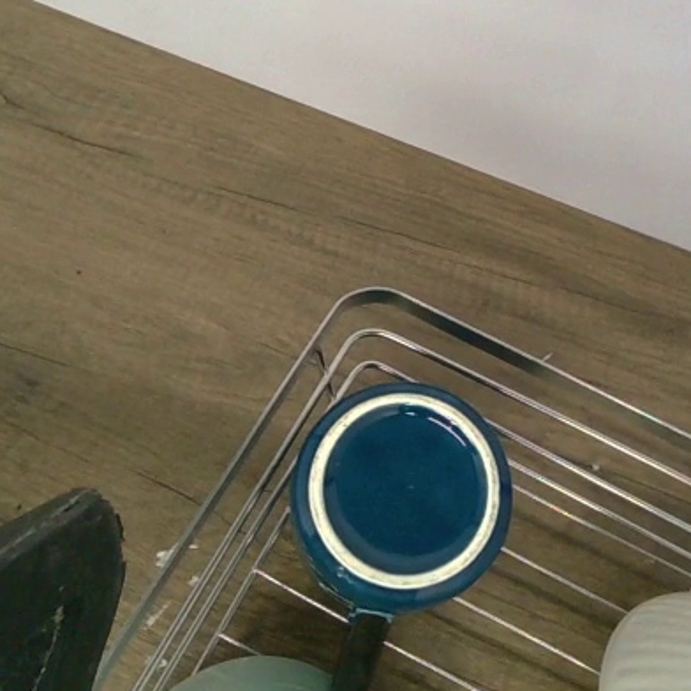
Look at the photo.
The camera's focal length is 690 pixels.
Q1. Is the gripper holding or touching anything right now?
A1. Nothing that can be seen.

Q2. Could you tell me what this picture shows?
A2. It looks down on a wire rack on a wood-grain surface, with a glossy blue piece of crockery turned upside down in its corner and other dishware partly in view.

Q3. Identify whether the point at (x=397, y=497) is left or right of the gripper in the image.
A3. I'd say left.

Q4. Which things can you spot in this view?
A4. I can see an upside-down blue piece of crockery with a dark handle, a metal wire rack, part of a white ribbed item, the edge of a pale green item, a wood-grain surface and a dark gripper finger.

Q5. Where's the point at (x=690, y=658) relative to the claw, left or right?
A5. Easy: right.

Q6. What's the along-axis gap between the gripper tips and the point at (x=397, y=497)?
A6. 12.3 cm more.

